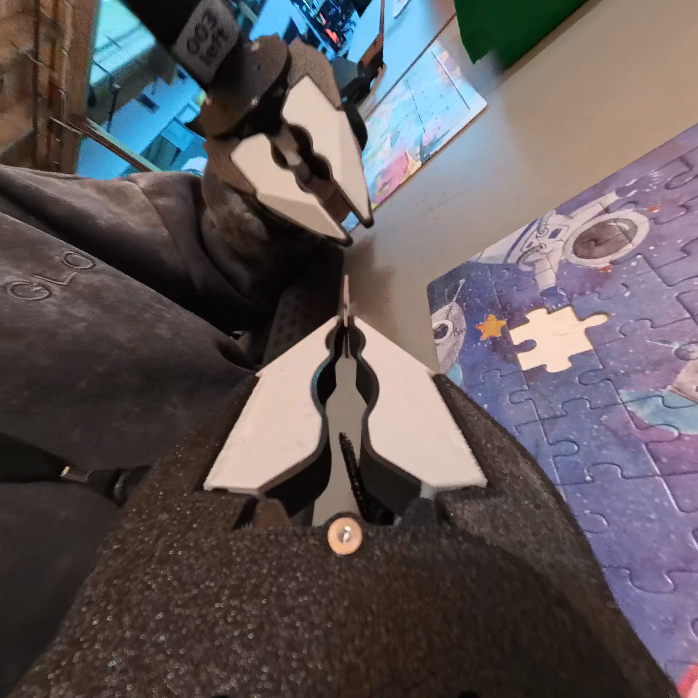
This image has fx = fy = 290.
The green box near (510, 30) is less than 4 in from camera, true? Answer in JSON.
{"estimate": false}

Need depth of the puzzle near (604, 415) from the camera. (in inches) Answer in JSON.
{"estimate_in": 4.8}

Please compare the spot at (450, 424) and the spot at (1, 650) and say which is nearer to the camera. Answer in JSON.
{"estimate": "spot at (450, 424)"}

